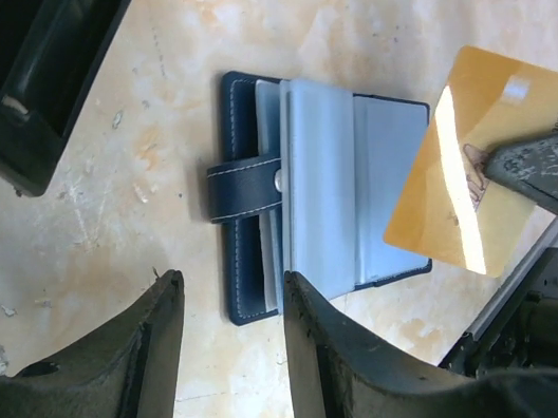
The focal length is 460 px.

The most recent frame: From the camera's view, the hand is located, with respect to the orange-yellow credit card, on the left.
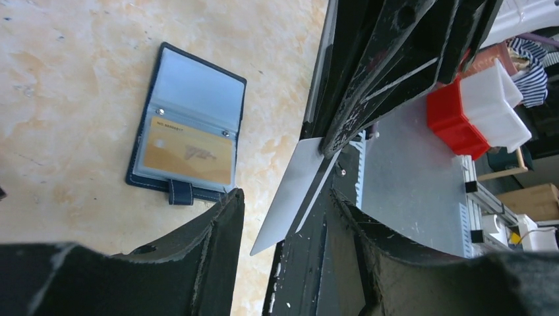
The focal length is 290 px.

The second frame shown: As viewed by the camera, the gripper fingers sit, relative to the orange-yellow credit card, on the right.
